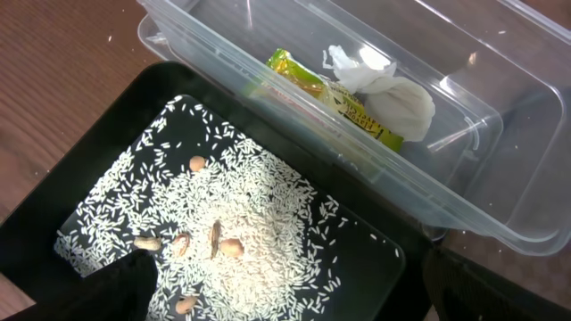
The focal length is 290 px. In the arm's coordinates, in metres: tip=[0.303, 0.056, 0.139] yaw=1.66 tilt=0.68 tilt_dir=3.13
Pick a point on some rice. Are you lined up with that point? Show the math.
Rice: at (259, 232)
Spot straight below the gripper: (272, 241)
Error right in the picture ≈ -0.010 m
Error up in the picture ≈ 0.007 m
Picture right, in the arm's axes = (cos(yaw), sin(yaw)) = (cos(1.66), sin(1.66)) = (-0.089, 0.996)
Picture up, in the arm's axes = (-sin(yaw), cos(yaw)) = (-0.996, -0.089)
Move = error right × picture right + error up × picture up = -0.010 × (-0.089, 0.996) + 0.007 × (-0.996, -0.089) = (-0.006, -0.011) m
Target = tip + move = (0.303, 0.056) + (-0.006, -0.011) = (0.297, 0.045) m
Distance to move = √((-0.006)² + (-0.011)²) = 0.013 m
Lined up (within 0.02 m)? 0.013 < 0.02, so yes
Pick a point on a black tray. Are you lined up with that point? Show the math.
Black tray: at (125, 117)
Spot straight below the gripper: (272, 241)
Error right in the picture ≈ -0.121 m
Error up in the picture ≈ 0.097 m
Picture right, in the arm's axes = (cos(yaw), sin(yaw)) = (cos(1.66), sin(1.66)) = (-0.089, 0.996)
Picture up, in the arm's axes = (-sin(yaw), cos(yaw)) = (-0.996, -0.089)
Move = error right × picture right + error up × picture up = -0.121 × (-0.089, 0.996) + 0.097 × (-0.996, -0.089) = (-0.086, -0.129) m
Target = tip + move = (0.303, 0.056) + (-0.086, -0.129) = (0.217, -0.073) m
Distance to move = √((-0.086)² + (-0.129)²) = 0.155 m
Lined up (within 0.02 m)? 0.155 ≥ 0.02, so no
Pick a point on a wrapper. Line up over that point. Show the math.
Wrapper: at (303, 75)
Spot straight below the gripper: (272, 241)
Error right in the picture ≈ 0.024 m
Error up in the picture ≈ 0.138 m
Picture right, in the arm's axes = (cos(yaw), sin(yaw)) = (cos(1.66), sin(1.66)) = (-0.089, 0.996)
Picture up, in the arm's axes = (-sin(yaw), cos(yaw)) = (-0.996, -0.089)
Move = error right × picture right + error up × picture up = 0.024 × (-0.089, 0.996) + 0.138 × (-0.996, -0.089) = (-0.140, 0.012) m
Target = tip + move = (0.303, 0.056) + (-0.140, 0.012) = (0.163, 0.068) m
Distance to move = √((-0.140)² + 0.012²) = 0.141 m
Lined up to begin with (within 0.02 m)? 0.141 ≥ 0.02, so no
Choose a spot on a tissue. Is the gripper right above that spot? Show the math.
Tissue: at (393, 94)
Spot straight below the gripper: (272, 241)
Error right in the picture ≈ 0.094 m
Error up in the picture ≈ 0.116 m
Picture right, in the arm's axes = (cos(yaw), sin(yaw)) = (cos(1.66), sin(1.66)) = (-0.089, 0.996)
Picture up, in the arm's axes = (-sin(yaw), cos(yaw)) = (-0.996, -0.089)
Move = error right × picture right + error up × picture up = 0.094 × (-0.089, 0.996) + 0.116 × (-0.996, -0.089) = (-0.124, 0.083) m
Target = tip + move = (0.303, 0.056) + (-0.124, 0.083) = (0.179, 0.139) m
Distance to move = √((-0.124)² + 0.083²) = 0.149 m
Lined up (within 0.02 m)? 0.149 ≥ 0.02, so no
